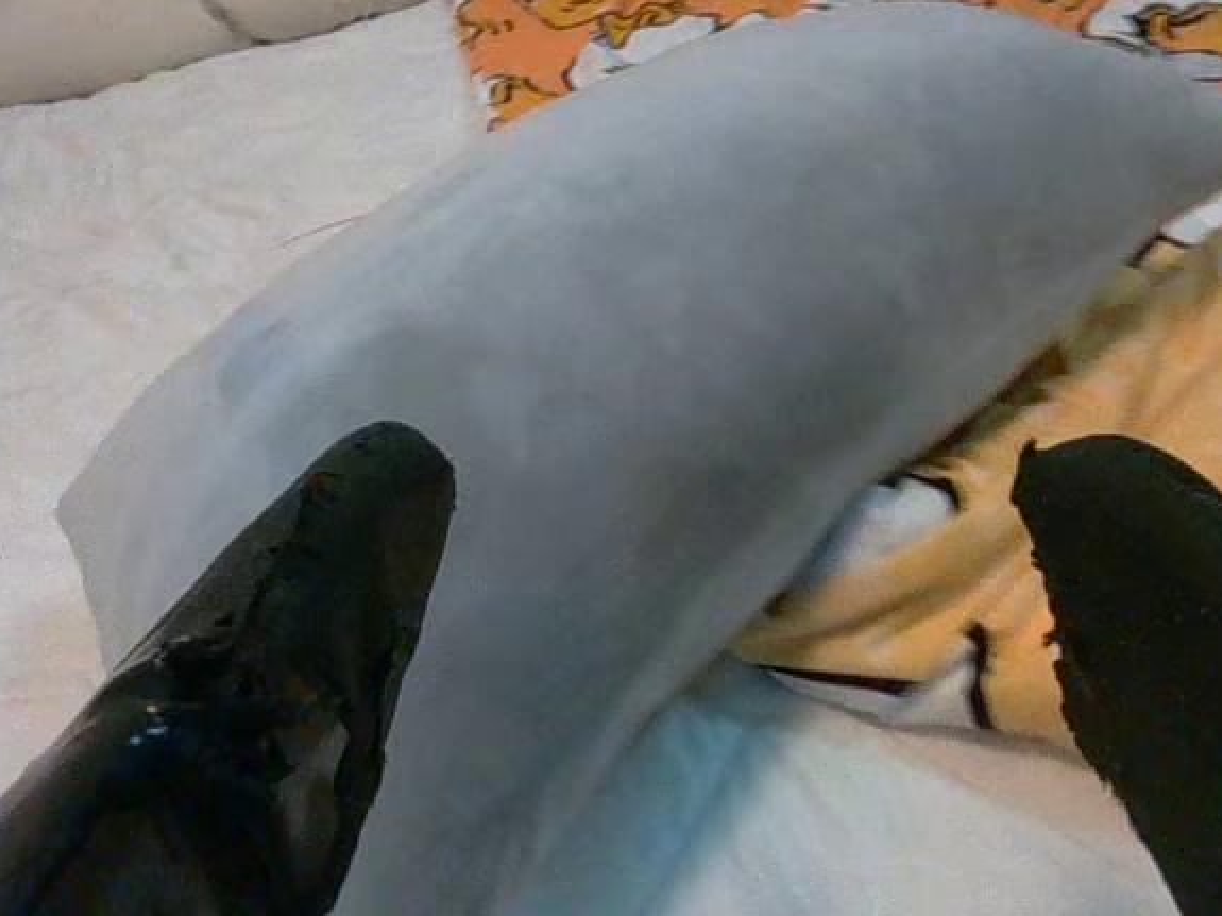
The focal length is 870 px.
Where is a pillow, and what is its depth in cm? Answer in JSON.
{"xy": [704, 294], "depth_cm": 20.0}
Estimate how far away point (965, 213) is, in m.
0.24
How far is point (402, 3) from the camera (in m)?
1.02
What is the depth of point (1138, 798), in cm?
8.0
